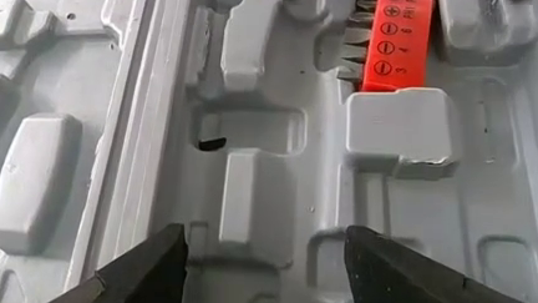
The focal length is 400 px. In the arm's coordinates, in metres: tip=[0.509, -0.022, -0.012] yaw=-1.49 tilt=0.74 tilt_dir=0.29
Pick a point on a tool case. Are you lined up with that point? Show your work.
Tool case: pixel (151, 139)
Spot straight below the gripper: (264, 243)
Gap right in the image ≈ -0.028 m
Gap up in the image ≈ 0.026 m
Image right, in the arm's axes = (cos(yaw), sin(yaw)) = (cos(-1.49), sin(-1.49)) = (0.081, -0.997)
Image up, in the arm's axes = (-sin(yaw), cos(yaw)) = (0.997, 0.081)
Move = gap right * image right + gap up * image up = -0.028 * (0.081, -0.997) + 0.026 * (0.997, 0.081) = (0.024, 0.030) m
Goal = tip + move = (0.509, -0.022) + (0.024, 0.030) = (0.533, 0.008) m
Length of the move = sqrt(0.024^2 + 0.030^2) = 0.038 m
Lined up (within 0.02 m)? 0.038 >= 0.02, so no
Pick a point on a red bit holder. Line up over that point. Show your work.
Red bit holder: pixel (405, 3)
Spot straight below the gripper: (264, 243)
Gap right in the image ≈ 0.046 m
Gap up in the image ≈ 0.071 m
Image right, in the arm's axes = (cos(yaw), sin(yaw)) = (cos(-1.49), sin(-1.49)) = (0.081, -0.997)
Image up, in the arm's axes = (-sin(yaw), cos(yaw)) = (0.997, 0.081)
Move = gap right * image right + gap up * image up = 0.046 * (0.081, -0.997) + 0.071 * (0.997, 0.081) = (0.075, -0.040) m
Goal = tip + move = (0.509, -0.022) + (0.075, -0.040) = (0.584, -0.062) m
Length of the move = sqrt(0.075^2 + (-0.040)^2) = 0.085 m
Lined up before moving (within 0.02 m)? 0.085 >= 0.02, so no
